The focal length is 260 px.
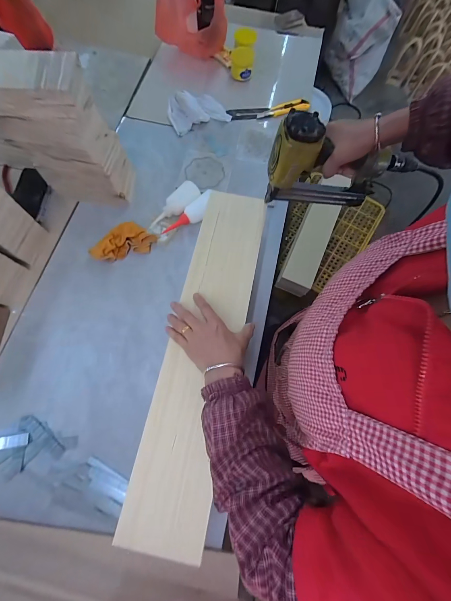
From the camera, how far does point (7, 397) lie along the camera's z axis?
0.566 m

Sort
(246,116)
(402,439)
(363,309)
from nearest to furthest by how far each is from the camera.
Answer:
1. (402,439)
2. (363,309)
3. (246,116)

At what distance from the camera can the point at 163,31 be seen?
0.886 metres

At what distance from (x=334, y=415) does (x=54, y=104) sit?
0.679 meters

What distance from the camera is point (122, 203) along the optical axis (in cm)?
72.7

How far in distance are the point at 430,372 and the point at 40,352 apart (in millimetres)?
711

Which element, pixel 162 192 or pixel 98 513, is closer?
pixel 98 513

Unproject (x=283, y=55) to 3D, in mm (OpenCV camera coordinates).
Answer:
(232, -976, 1023)

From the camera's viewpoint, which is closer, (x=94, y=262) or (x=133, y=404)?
(x=133, y=404)

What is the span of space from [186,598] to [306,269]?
103.9 cm

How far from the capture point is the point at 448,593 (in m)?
0.117

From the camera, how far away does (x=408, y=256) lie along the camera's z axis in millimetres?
237

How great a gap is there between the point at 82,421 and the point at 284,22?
159.8cm

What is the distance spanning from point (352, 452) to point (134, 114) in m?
1.078

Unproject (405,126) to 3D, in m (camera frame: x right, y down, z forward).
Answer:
(0.251, -0.243, 0.358)

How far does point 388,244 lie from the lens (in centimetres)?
26.9

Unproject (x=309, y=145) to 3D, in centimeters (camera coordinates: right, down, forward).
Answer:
(12.1, -22.5, 37.2)

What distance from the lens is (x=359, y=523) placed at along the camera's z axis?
0.551 ft

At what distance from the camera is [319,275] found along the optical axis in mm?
1130

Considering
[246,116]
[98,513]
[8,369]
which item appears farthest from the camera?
[246,116]

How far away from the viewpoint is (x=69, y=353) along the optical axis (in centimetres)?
60.2

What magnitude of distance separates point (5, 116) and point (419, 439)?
79.2 cm
